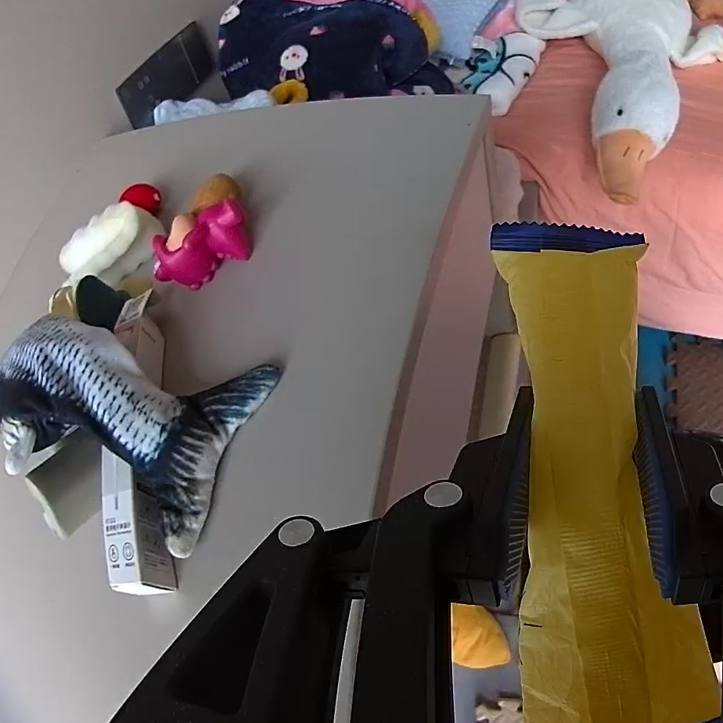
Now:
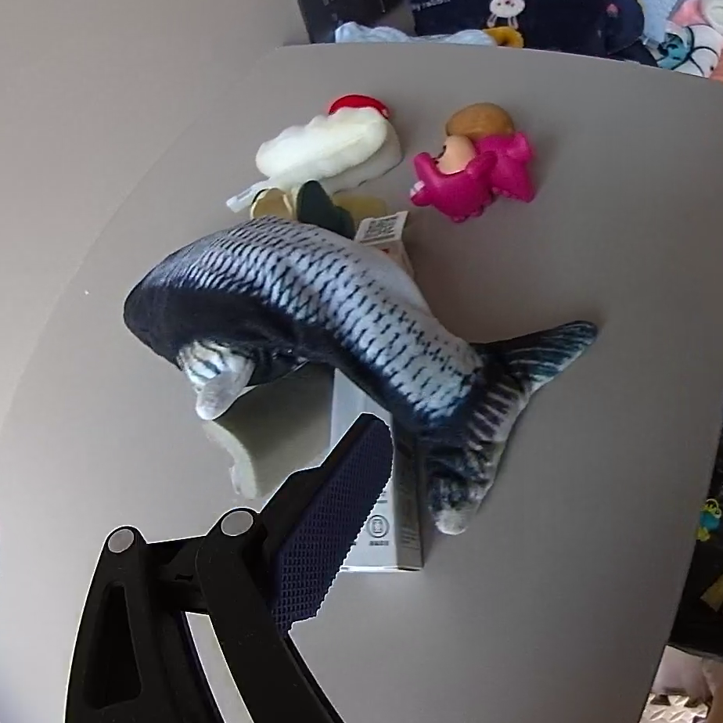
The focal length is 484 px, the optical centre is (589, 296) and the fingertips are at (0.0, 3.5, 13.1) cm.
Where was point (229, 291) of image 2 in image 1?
[17, 378]
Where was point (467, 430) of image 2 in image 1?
[171, 469]
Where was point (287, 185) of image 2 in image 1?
[81, 280]
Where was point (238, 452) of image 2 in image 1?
[43, 502]
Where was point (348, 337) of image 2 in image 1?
[87, 403]
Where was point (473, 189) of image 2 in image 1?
[195, 259]
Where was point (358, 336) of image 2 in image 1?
[92, 402]
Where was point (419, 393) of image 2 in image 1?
[133, 442]
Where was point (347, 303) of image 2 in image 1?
[82, 377]
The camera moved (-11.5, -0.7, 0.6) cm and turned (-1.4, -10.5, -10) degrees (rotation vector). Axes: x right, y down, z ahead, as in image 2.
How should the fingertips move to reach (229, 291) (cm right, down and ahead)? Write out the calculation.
In image 1: (17, 378)
Lens distortion: too large to triangulate
Depth ≈ 12.7 cm
Right of the camera ≈ -11.9 cm
Down from the camera ≈ -0.2 cm
Offset = (right, down, depth) - fingertips = (-11.9, -0.2, 12.7) - (0.0, 3.5, 13.1) = (-11.9, -3.7, -0.4) cm
Between the fingers? no
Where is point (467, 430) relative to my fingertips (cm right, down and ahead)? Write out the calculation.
In image 1: (171, 469)
Lens distortion: too large to triangulate
Depth ≈ 16.0 cm
Right of the camera ≈ -4.3 cm
Down from the camera ≈ 4.7 cm
Offset = (right, down, depth) - fingertips = (-4.3, 4.7, 16.0) - (0.0, 3.5, 13.1) = (-4.3, 1.2, 2.9) cm
Between the fingers? no
